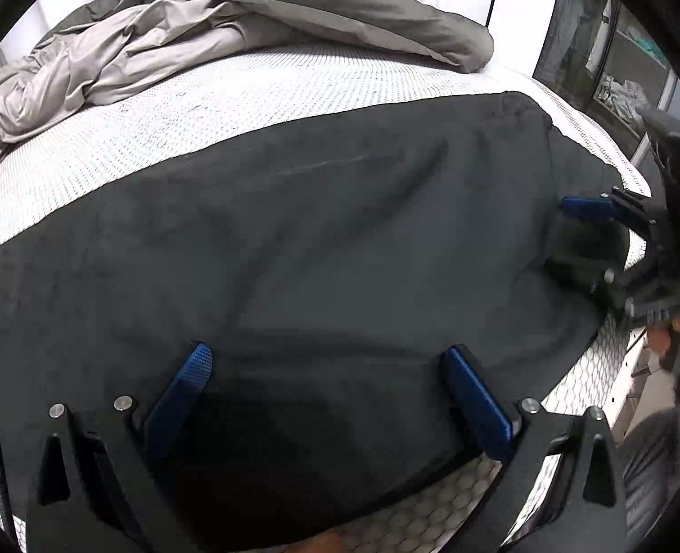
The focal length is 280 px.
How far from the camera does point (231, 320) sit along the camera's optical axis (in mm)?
119

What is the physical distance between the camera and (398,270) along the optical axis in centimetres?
14.1

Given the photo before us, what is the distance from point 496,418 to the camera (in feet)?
0.225

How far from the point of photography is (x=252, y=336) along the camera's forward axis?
117mm

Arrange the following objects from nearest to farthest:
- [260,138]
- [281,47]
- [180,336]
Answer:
[180,336] < [260,138] < [281,47]

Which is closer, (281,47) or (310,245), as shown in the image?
(310,245)

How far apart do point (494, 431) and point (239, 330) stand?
4.31 inches

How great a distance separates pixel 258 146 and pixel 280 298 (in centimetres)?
11.6

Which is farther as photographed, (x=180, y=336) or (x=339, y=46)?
(x=339, y=46)

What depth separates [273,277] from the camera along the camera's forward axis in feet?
0.429

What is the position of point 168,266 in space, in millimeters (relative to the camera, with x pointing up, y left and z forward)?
(5, 89, 125)

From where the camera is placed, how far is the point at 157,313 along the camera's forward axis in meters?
0.112

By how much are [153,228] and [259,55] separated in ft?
1.833

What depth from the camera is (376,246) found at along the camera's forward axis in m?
0.147

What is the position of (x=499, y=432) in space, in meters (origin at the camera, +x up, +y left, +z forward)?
(-0.047, -0.049, 0.065)

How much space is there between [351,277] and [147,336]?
0.344ft

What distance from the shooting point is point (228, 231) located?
13.7 cm

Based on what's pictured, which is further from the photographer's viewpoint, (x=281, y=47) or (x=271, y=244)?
(x=281, y=47)

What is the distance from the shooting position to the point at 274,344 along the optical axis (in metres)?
0.117

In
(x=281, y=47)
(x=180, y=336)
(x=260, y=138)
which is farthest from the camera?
(x=281, y=47)

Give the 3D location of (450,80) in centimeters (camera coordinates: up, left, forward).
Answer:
(37.8, -22.0, 40.9)

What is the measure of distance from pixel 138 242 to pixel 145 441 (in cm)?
11.9

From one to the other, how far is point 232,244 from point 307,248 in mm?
38
